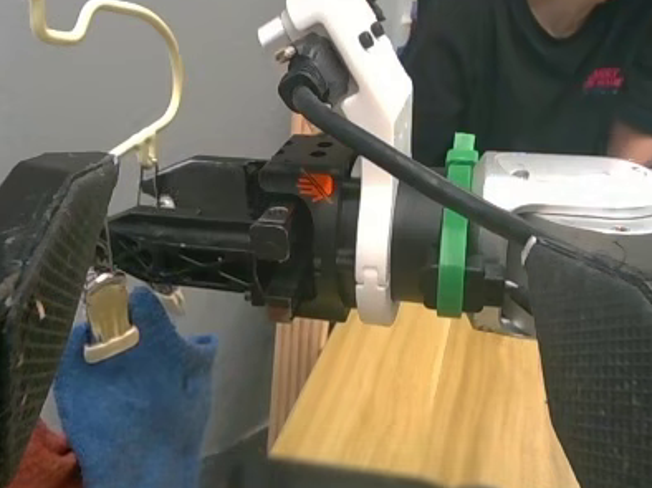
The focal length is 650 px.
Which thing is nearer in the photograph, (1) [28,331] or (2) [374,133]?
(1) [28,331]

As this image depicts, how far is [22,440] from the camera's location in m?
0.07

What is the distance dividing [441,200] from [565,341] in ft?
0.23

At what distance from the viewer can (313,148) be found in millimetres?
219

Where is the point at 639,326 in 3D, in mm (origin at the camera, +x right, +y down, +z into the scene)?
(38, 10, 82)

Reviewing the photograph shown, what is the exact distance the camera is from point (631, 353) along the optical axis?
8.3 centimetres

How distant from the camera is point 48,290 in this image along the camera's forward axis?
7.1 centimetres

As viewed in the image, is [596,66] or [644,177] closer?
[644,177]

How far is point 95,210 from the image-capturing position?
0.288 ft

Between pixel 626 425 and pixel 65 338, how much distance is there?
6.9 cm

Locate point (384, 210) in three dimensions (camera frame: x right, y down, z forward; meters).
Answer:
(0.018, -0.011, 0.207)

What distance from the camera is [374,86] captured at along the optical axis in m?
0.19

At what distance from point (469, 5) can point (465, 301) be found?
794 millimetres

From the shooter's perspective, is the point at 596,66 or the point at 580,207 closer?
the point at 580,207

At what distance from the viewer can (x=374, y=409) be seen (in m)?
0.53

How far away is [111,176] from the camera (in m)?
0.10

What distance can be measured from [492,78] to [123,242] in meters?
0.80

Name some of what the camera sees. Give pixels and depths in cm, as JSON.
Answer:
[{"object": "seated person", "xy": [568, 38], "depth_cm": 92.0}]
